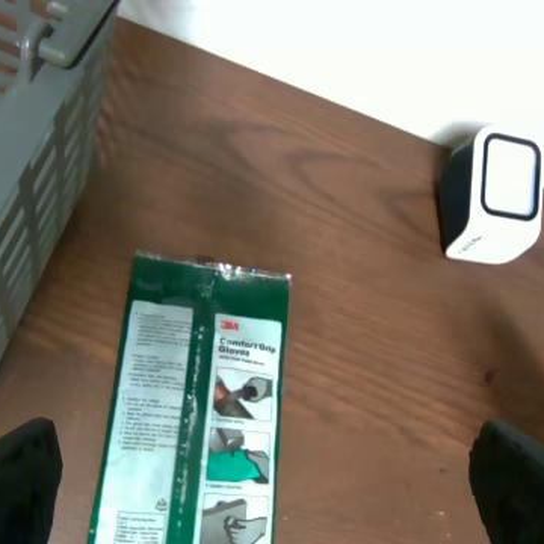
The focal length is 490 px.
Work out where to send the fingers, relative to themselves, to reach the package @ (186, 491). (in millimetres) No need to be exact.
left 58 millimeters, down 245 millimeters and forward 193 millimeters
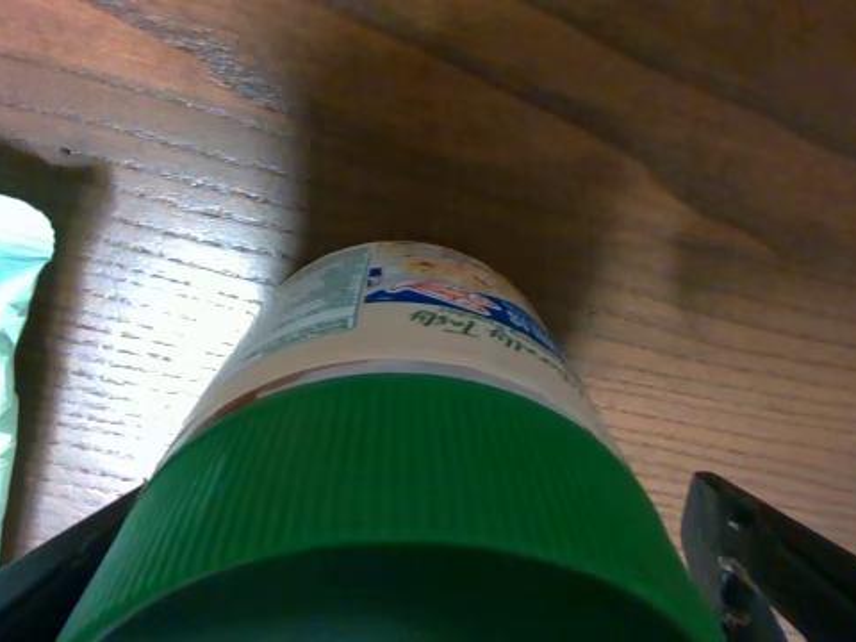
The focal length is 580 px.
Work out where to send the fingers, relative to themselves, to reach the green Knorr lid @ (371, 471). (in millimetres) No need to be exact.
left 4 millimeters, up 37 millimeters and back 31 millimeters
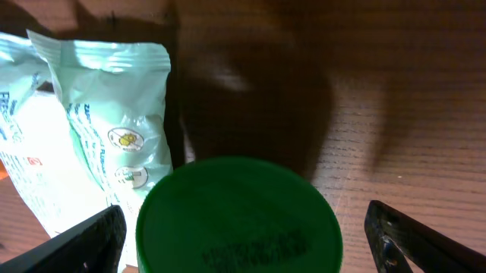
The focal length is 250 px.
Work out where to send the fingers, relative to themselves, to reach the green Knorr lid @ (235, 217). (in millimetres) No need to be exact.
left 1 millimeter, up 14 millimeters and back 11 millimeters
